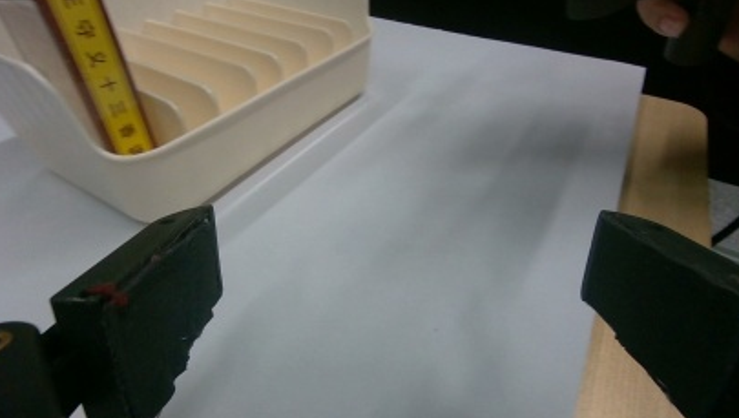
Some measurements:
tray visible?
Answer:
yep
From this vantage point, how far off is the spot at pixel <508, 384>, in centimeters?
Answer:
15.4 centimeters
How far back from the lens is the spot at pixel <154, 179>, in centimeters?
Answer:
18.8 centimeters
